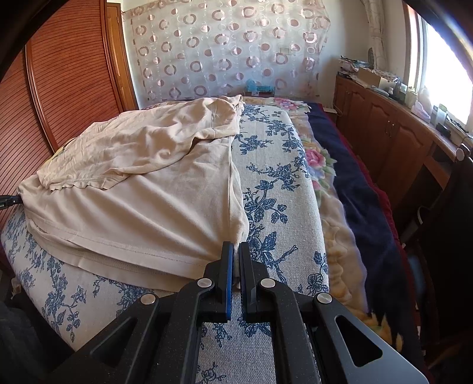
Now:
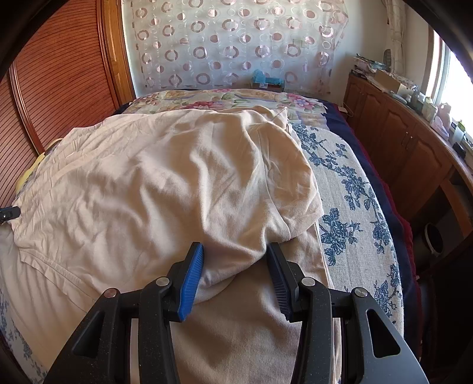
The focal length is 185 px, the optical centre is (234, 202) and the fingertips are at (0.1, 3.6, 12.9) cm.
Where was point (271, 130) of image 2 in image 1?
[219, 102]
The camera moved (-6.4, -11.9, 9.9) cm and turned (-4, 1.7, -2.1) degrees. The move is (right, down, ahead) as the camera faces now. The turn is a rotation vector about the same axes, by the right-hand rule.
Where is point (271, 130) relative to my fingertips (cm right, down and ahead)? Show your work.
Match in image 1: (219, 102)
Lens distortion: large, but it mostly cancels out here
With the camera's turn undone = (219, 102) rotated by (4, -1.7, 2.1) degrees = (217, 84)
Disparity in x = 217 - 271 = -54 px
Pixels from centre = 217 - 234 = -17 px
Depth = (focal length × move right - pixels from centre × move ahead) / disparity = (185 × (-6.4) - (-17) × 9.9) / (-54) = (-1184 - (-168.3)) / (-54) = -1015.7 / (-54) = 18.8 cm
Right of the camera ≈ 4.0 cm
Down from the camera ≈ -7.9 cm
Offset = (right, down, depth) - fingertips = (4.0, -7.9, 18.8) - (0.1, 3.6, 12.9) = (3.9, -11.5, 5.9) cm
If I closed now, would that point be between the fingertips? no
